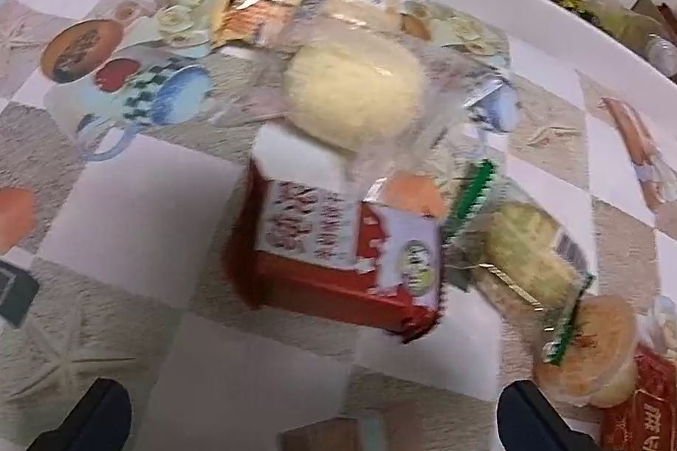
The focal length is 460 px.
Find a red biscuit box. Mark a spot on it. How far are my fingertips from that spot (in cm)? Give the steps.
Where the fingertips would meet: pixel (309, 375), depth: about 13.1 cm
Red biscuit box: pixel (306, 250), depth: about 14.5 cm
Forward = object depth - fingertip depth = 14.5 - 13.1 = 1.4 cm
Right of the fingertips: about -0.1 cm
Down from the fingertips: about -3.7 cm
Distance = sqrt(forward^2 + right^2 + down^2) = sqrt(1.4^2 + (-0.1)^2 + (-3.7)^2) = 4.0 cm
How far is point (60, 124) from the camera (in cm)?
17.5
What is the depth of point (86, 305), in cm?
14.4
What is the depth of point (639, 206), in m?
0.234
